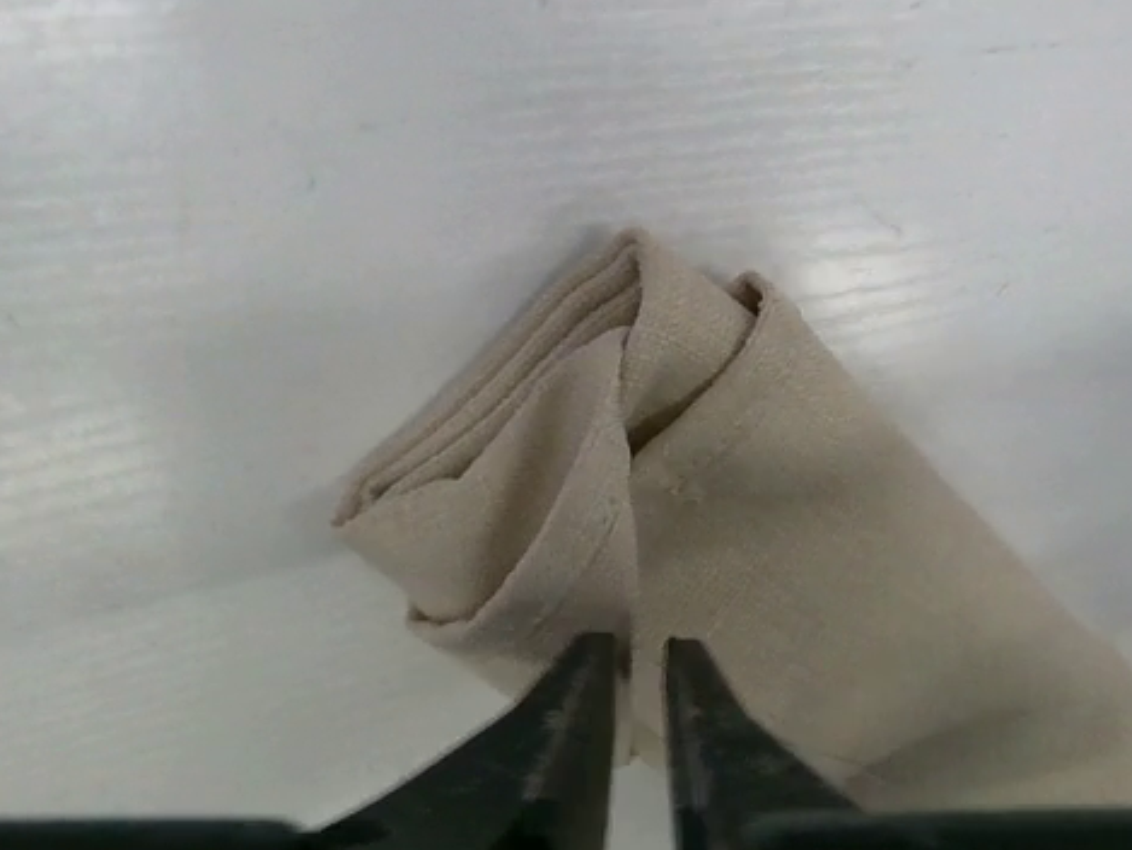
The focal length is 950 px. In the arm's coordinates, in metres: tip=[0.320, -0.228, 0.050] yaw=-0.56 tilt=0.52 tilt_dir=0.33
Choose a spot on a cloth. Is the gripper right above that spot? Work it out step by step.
Cloth: at (655, 467)
Going straight down, the gripper lands at: (608, 597)
Error right in the image ≈ 0.014 m
Error up in the image ≈ 0.017 m
Image right, in the arm's axes = (cos(yaw), sin(yaw)) = (cos(-0.56), sin(-0.56)) = (0.847, -0.531)
Image up, in the arm's axes = (-sin(yaw), cos(yaw)) = (0.531, 0.847)
Move = error right · image right + error up · image up = 0.014 · (0.847, -0.531) + 0.017 · (0.531, 0.847) = (0.021, 0.007) m
Goal = tip + move = (0.320, -0.228) + (0.021, 0.007) = (0.341, -0.221) m
Length of the move = √(0.021² + 0.007²) = 0.022 m
Lined up (within 0.02 m)? 0.022 ≥ 0.02, so no
